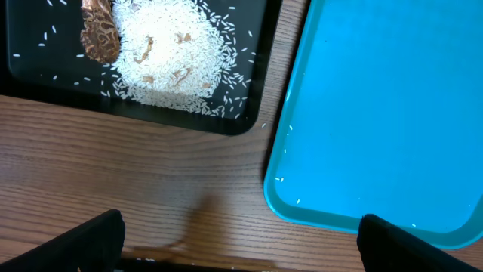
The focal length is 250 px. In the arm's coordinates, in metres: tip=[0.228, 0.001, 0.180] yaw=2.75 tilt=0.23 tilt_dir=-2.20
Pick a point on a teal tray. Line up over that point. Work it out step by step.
Teal tray: pixel (378, 151)
Going straight down, the gripper lands at: (232, 132)
Gap right in the picture ≈ 0.176 m
Gap up in the picture ≈ -0.028 m
Picture right, in the arm's axes = (cos(yaw), sin(yaw)) = (cos(2.75), sin(2.75)) = (-0.924, 0.382)
Picture up, in the arm's axes = (-sin(yaw), cos(yaw)) = (-0.382, -0.924)
Move = gap right × picture right + gap up × picture up = 0.176 × (-0.924, 0.382) + (-0.028) × (-0.382, -0.924) = (-0.152, 0.093) m
Target = tip + move = (0.228, 0.001) + (-0.152, 0.093) = (0.076, 0.094) m
Length of the move = √((-0.152)² + 0.093²) = 0.178 m
Lined up before the move (within 0.02 m)? 0.178 ≥ 0.02, so no
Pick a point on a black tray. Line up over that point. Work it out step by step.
Black tray: pixel (29, 70)
Going straight down, the gripper lands at: (232, 132)
Gap right in the picture ≈ -0.212 m
Gap up in the picture ≈ 0.061 m
Picture right, in the arm's axes = (cos(yaw), sin(yaw)) = (cos(2.75), sin(2.75)) = (-0.924, 0.382)
Picture up, in the arm's axes = (-sin(yaw), cos(yaw)) = (-0.382, -0.924)
Move = gap right × picture right + gap up × picture up = -0.212 × (-0.924, 0.382) + 0.061 × (-0.382, -0.924) = (0.173, -0.137) m
Target = tip + move = (0.228, 0.001) + (0.173, -0.137) = (0.401, -0.136) m
Length of the move = √(0.173² + (-0.137)²) = 0.221 m
Lined up before the move (within 0.02 m)? 0.221 ≥ 0.02, so no
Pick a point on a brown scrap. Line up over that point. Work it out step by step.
Brown scrap: pixel (149, 38)
Going straight down, the gripper lands at: (232, 132)
Gap right in the picture ≈ -0.084 m
Gap up in the picture ≈ 0.093 m
Picture right, in the arm's axes = (cos(yaw), sin(yaw)) = (cos(2.75), sin(2.75)) = (-0.924, 0.382)
Picture up, in the arm's axes = (-sin(yaw), cos(yaw)) = (-0.382, -0.924)
Move = gap right × picture right + gap up × picture up = -0.084 × (-0.924, 0.382) + 0.093 × (-0.382, -0.924) = (0.042, -0.118) m
Target = tip + move = (0.228, 0.001) + (0.042, -0.118) = (0.270, -0.117) m
Length of the move = √(0.042² + (-0.118)²) = 0.125 m
Lined up before the move (within 0.02 m)? 0.125 ≥ 0.02, so no
